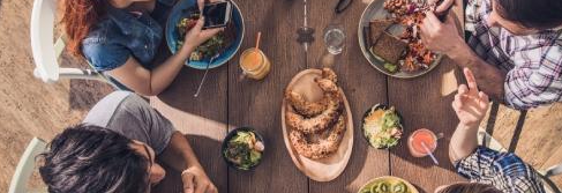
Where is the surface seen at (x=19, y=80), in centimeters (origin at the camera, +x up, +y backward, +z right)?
(11, -330, -177)

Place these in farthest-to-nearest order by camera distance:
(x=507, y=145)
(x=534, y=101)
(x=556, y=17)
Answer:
(x=507, y=145), (x=534, y=101), (x=556, y=17)

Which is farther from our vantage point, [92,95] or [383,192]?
[92,95]

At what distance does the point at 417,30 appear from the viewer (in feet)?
6.03

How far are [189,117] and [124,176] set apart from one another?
1.38 ft

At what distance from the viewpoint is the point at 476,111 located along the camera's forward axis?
1669mm

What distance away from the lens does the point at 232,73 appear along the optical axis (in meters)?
1.91

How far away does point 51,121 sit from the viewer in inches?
127

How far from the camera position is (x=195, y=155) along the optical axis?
1.85 metres

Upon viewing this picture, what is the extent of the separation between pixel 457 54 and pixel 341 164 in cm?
62

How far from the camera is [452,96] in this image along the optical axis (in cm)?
182

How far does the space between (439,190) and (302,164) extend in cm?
51

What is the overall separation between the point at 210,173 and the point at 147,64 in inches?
20.2

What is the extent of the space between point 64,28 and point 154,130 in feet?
1.65

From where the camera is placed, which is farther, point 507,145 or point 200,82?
point 507,145

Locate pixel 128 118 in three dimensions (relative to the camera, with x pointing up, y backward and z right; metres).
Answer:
(-0.08, -1.80, -0.57)

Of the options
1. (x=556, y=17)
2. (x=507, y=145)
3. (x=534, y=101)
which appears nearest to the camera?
(x=556, y=17)

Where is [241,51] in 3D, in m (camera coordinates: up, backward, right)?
(0.18, -1.93, -0.16)

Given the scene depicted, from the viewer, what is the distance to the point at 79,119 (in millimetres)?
3194

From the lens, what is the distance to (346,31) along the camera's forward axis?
190 cm

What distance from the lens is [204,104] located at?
1.90 m

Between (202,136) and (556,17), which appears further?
(202,136)

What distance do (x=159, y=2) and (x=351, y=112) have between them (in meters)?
0.92
